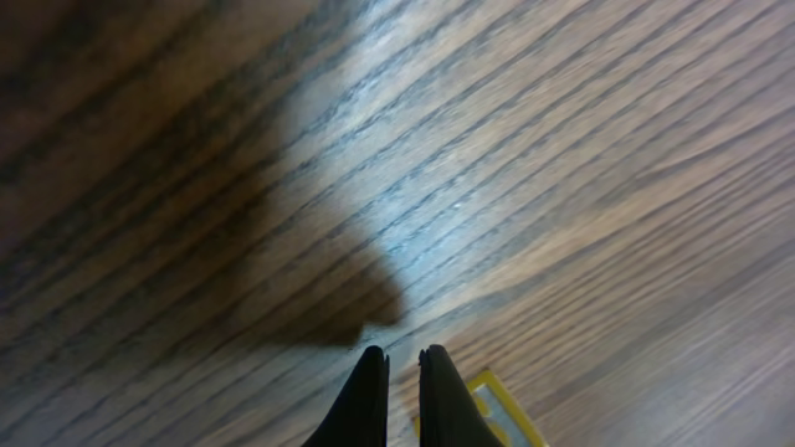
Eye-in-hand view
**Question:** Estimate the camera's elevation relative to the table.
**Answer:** 0.073 metres

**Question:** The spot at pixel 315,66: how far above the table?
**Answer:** 0.000 metres

